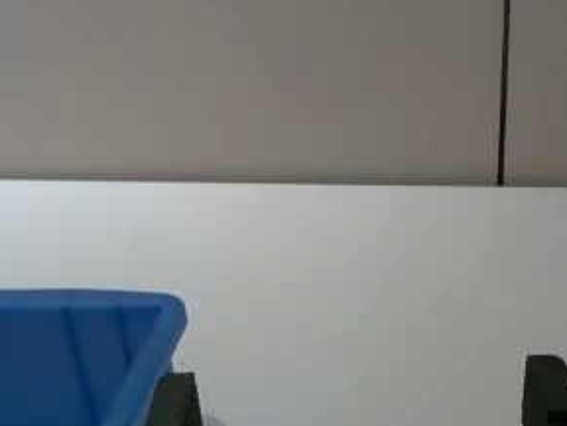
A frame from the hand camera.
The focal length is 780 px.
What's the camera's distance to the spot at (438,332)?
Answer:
411mm or so.
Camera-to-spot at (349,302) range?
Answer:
443mm, roughly.
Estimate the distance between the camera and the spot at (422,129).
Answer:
The spot at (422,129) sits about 549mm away.
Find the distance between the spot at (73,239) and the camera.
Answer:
I'd say 536mm.
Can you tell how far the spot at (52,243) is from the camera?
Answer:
Approximately 533mm.
